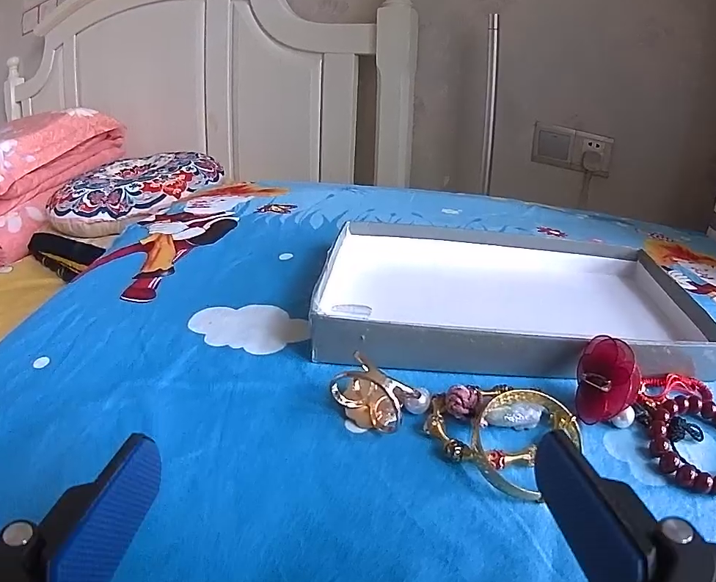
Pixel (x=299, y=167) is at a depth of 1.016 m.
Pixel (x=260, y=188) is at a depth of 0.588 m.
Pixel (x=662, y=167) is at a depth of 0.782 m.
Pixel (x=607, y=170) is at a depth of 0.831 m.
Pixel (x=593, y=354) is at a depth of 0.224 m.
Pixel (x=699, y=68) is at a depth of 0.662 m.
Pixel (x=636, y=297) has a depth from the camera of 0.351 m.
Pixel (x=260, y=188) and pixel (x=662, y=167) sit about 0.812 m from each other.
